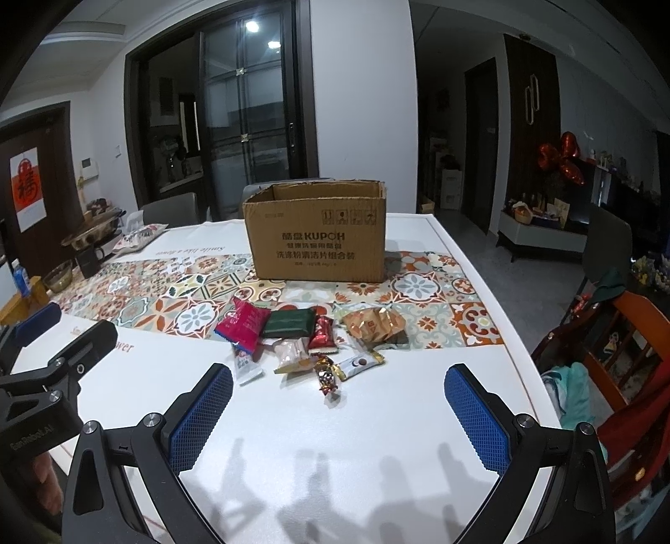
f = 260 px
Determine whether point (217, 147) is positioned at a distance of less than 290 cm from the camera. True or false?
true

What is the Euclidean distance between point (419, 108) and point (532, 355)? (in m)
I'd say 1.46 m.

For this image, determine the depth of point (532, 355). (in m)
0.37 m from the camera.

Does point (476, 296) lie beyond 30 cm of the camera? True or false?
true

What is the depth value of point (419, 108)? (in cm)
Somewhere near 120 cm.

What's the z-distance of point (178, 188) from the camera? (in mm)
Depth: 2052 mm.

